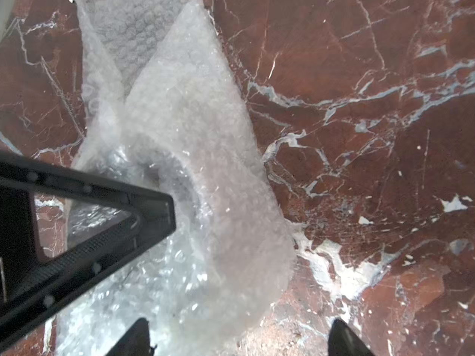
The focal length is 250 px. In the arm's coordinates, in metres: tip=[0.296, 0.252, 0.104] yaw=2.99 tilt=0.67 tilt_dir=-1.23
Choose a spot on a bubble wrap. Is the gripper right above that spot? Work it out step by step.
Bubble wrap: at (171, 140)
Going straight down, the gripper lands at: (278, 282)
Error right in the image ≈ -0.041 m
Error up in the image ≈ 0.075 m
Image right, in the arm's axes = (cos(yaw), sin(yaw)) = (cos(2.99), sin(2.99)) = (-0.989, 0.151)
Image up, in the arm's axes = (-sin(yaw), cos(yaw)) = (-0.151, -0.989)
Move = error right × image right + error up × image up = -0.041 × (-0.989, 0.151) + 0.075 × (-0.151, -0.989) = (0.029, -0.080) m
New position = tip + move = (0.296, 0.252) + (0.029, -0.080) = (0.325, 0.172) m
Distance to move = √(0.029² + (-0.080)²) = 0.085 m
Lined up (within 0.02 m)? 0.085 ≥ 0.02, so no
